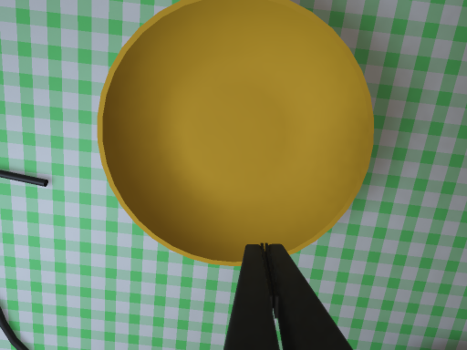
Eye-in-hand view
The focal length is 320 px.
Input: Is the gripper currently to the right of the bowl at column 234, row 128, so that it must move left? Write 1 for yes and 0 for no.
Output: 1
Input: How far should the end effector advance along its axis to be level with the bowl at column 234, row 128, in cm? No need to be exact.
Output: Around 8 cm.
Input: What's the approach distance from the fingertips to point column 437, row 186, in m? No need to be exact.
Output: Around 0.09 m.
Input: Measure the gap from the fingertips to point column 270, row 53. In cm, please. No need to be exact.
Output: Around 12 cm.
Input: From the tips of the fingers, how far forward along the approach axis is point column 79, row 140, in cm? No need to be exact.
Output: Around 9 cm.
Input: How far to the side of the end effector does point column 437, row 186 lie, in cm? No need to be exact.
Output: 12 cm to the right.
